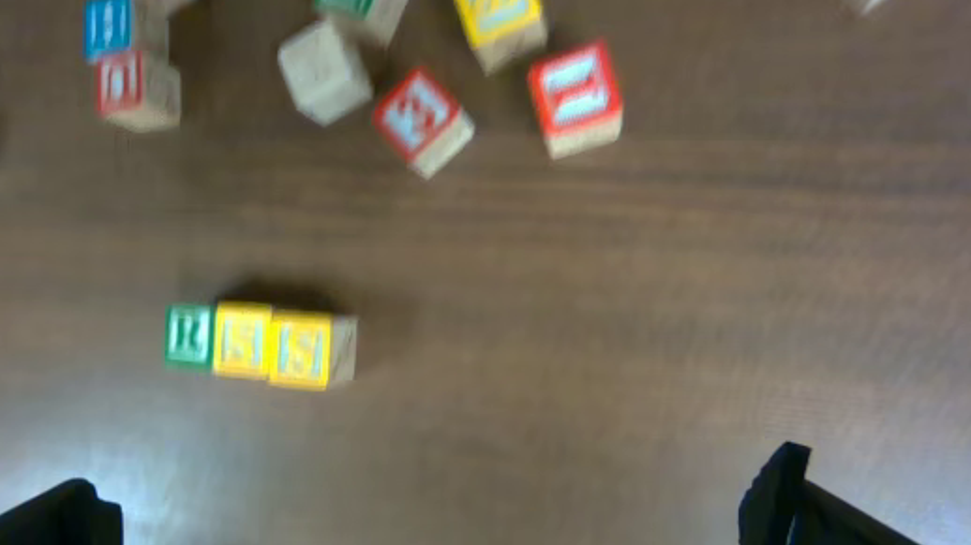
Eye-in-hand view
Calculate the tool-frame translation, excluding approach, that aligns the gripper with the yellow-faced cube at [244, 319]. It's 74 millimetres left and 57 millimetres down.
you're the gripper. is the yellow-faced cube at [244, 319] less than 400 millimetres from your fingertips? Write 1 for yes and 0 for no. 1
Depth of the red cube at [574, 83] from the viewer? It's about 240 millimetres away.
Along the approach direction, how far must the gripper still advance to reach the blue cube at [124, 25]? 271 millimetres along the approach axis.
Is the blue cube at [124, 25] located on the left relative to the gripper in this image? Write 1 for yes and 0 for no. 1
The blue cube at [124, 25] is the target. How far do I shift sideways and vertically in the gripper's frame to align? It's 145 millimetres left and 69 millimetres up.
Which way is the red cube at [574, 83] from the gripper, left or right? Hmm, right.
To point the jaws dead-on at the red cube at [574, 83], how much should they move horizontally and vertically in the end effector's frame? It's 68 millimetres right and 48 millimetres up.
